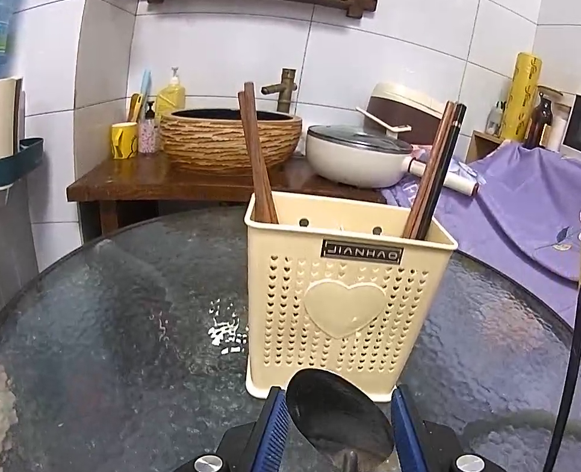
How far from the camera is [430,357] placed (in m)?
0.356

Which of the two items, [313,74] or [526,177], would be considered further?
[313,74]

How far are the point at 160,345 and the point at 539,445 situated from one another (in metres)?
0.379

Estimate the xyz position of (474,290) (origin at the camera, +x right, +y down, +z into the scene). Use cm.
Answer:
(27.6, 7.6, 50.3)

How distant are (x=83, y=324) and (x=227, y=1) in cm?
111.8

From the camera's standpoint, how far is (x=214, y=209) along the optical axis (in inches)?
27.16

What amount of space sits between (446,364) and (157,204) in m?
0.851

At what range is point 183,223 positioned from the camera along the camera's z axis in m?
0.618

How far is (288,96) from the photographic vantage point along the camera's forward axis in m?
1.133

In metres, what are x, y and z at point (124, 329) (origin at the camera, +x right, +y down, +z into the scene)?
(-0.177, 0.090, 0.353)

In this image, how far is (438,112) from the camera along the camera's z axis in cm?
105.4

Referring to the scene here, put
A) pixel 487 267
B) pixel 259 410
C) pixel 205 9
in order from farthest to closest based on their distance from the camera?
pixel 205 9 → pixel 487 267 → pixel 259 410

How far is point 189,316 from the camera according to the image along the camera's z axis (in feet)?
1.263

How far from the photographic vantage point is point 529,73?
1023 mm

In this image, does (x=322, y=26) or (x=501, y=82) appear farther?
(x=501, y=82)

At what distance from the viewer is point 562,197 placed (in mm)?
806

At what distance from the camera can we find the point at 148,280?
17.49 inches

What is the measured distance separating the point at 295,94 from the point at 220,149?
0.492 meters

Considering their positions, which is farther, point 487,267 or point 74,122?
point 74,122

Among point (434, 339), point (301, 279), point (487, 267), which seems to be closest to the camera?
point (301, 279)

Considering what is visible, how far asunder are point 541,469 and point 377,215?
0.878ft

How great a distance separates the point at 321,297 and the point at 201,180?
2.226 ft

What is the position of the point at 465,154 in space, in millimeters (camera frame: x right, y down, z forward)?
(679, -349, 1341)
